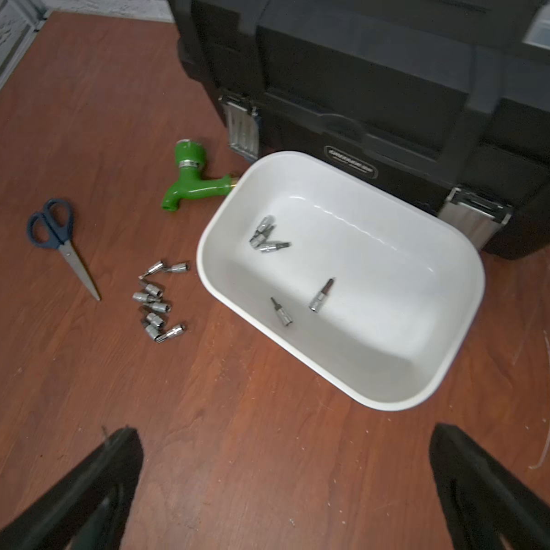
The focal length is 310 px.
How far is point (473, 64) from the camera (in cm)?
19.1
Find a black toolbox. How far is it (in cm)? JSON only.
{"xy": [499, 129], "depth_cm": 20.3}
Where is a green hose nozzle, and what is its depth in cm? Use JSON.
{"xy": [190, 188], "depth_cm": 37.8}
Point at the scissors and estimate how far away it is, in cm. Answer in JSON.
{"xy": [59, 233], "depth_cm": 40.6}
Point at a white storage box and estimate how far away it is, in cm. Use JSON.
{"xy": [383, 337], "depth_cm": 31.4}
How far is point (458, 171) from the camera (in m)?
0.238
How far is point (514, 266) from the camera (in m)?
0.317
